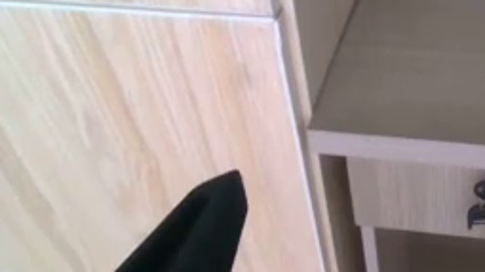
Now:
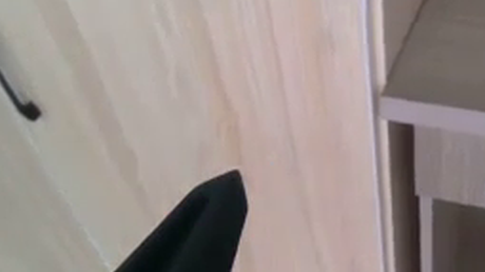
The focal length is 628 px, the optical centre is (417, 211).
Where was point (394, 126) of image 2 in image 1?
[325, 159]
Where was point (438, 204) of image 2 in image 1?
[380, 232]
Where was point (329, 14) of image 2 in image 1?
[243, 49]
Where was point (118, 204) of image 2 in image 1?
[40, 257]
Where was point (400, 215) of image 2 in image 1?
[342, 245]
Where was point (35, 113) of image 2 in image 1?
out of view
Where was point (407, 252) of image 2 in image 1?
out of view
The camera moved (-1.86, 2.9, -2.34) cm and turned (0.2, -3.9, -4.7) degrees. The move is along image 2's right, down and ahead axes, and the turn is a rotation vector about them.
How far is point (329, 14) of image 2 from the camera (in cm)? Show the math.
Match in image 1: (243, 49)
Lens distortion: small
With the camera's turn undone = (243, 49) rotated by (-0.2, 3.9, 4.7) degrees = (302, 42)
Parallax in y = 42 - 14 = 28 px
Pixels from centre = 42 - 211 = -169 px
Depth = (focal length * move down - pixels from centre * move ahead) / parallax = (628 * 2.9 - (-169) * (-2.34)) / 28 = (1821.2 - 395.46) / 28 = 1425.74 / 28 = 50.9 cm
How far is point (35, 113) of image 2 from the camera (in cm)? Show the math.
Match in image 1: out of view, so can't triangulate
Depth by eye ≈ 63.9 cm
